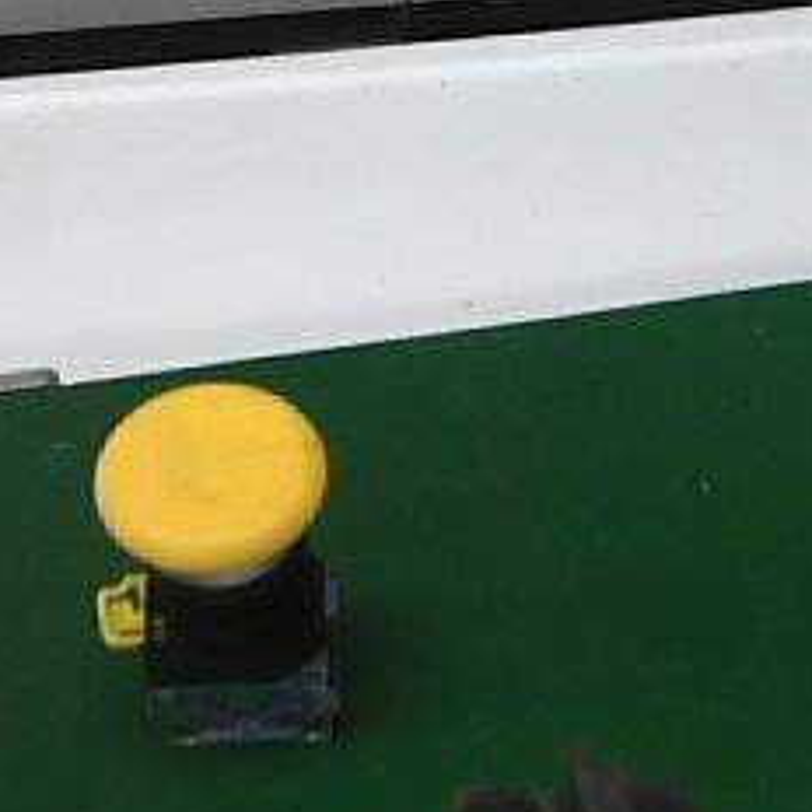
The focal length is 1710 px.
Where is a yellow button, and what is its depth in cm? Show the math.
Pixel: (215, 467)
Edge pixels: (96, 479), (327, 479)
Apparent span = 327 - 96 = 231 px
Actual span ≈ 3.8 cm
Distance from the camera = focal length * actual span / apparent span = 1710 * 3.8 / 231 = 28.1 cm
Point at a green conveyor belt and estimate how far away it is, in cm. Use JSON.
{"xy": [806, 547], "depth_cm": 36.8}
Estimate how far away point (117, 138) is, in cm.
52.8
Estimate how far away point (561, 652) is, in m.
0.35
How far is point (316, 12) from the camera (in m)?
0.56
